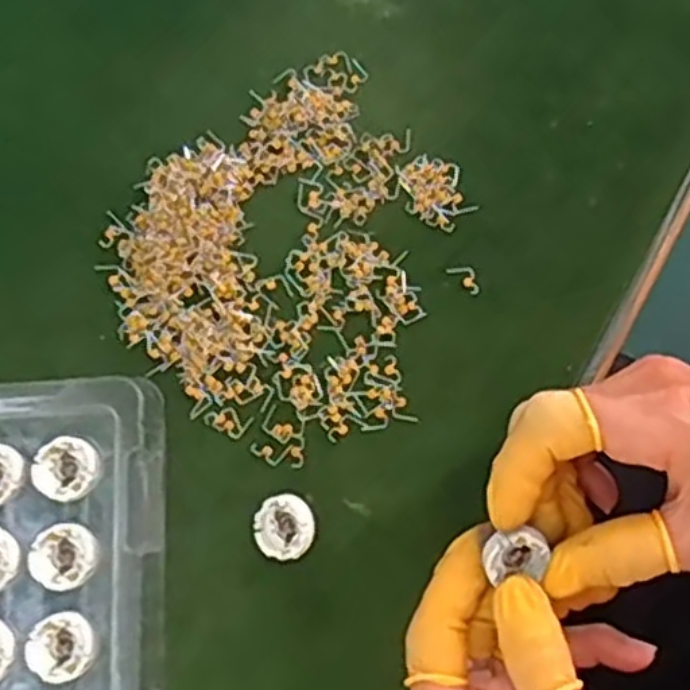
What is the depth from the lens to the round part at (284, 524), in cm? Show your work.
Edge pixels: (284, 492), (284, 563)
Actual size across the line of sight ≈ 2.6 cm
Size in pixels = 563 - 492 = 71 px
Focal length ≈ 880 px
Distance from the camera = focal length × actual size / size in pixels = 880 × 2.6 / 71 = 32.2 cm
